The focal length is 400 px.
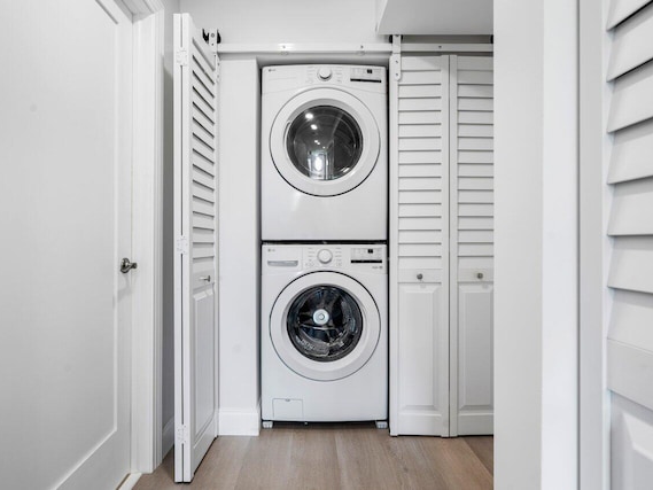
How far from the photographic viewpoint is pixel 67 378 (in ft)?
4.35

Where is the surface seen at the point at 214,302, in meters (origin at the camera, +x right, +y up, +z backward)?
(-0.57, -0.29, -2.06)

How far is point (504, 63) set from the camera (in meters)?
0.79

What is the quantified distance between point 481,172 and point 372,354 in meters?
1.11

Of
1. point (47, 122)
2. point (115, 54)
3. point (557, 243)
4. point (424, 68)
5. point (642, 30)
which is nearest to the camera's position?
point (642, 30)

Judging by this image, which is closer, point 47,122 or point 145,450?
point 47,122

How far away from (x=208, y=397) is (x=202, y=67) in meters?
1.55

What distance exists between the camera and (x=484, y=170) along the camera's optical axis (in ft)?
6.77

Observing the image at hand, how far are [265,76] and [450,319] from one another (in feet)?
5.34

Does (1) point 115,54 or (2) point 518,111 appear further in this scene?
(1) point 115,54

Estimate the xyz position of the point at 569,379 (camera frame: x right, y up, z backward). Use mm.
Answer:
(396, -218, -636)

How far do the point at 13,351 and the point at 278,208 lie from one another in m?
1.31

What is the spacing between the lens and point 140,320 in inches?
69.6

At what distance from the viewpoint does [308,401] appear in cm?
213

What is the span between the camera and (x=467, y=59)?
206 centimetres

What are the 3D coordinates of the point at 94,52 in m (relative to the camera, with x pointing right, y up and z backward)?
(-0.84, 0.70, -1.48)

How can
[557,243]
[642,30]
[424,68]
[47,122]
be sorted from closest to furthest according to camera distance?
[642,30] → [557,243] → [47,122] → [424,68]

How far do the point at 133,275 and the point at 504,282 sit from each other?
5.05ft

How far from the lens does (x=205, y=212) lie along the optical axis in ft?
6.30

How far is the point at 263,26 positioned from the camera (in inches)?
86.5

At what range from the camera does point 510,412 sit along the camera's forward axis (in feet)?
2.46

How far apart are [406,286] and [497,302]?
50.2 inches

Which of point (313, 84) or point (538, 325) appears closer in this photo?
point (538, 325)
